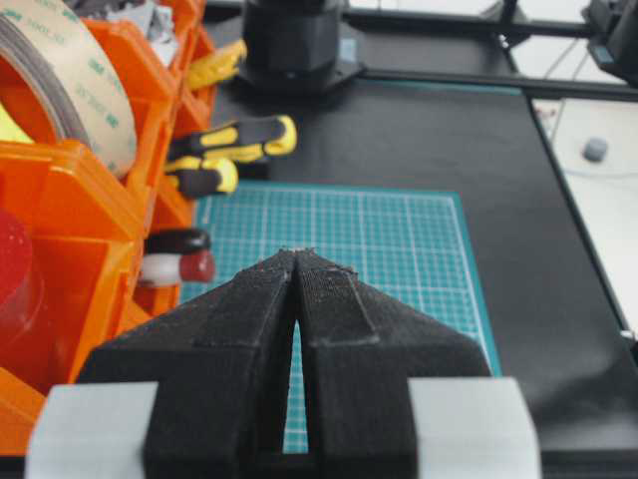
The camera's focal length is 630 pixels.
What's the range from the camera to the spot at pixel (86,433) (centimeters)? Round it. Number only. 6
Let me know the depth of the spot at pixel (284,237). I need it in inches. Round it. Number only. 24
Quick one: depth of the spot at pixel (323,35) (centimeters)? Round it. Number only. 77
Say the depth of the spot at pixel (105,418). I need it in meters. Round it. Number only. 0.07
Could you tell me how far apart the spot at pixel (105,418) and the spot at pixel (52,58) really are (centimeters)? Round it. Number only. 22
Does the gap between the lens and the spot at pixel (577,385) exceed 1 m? no
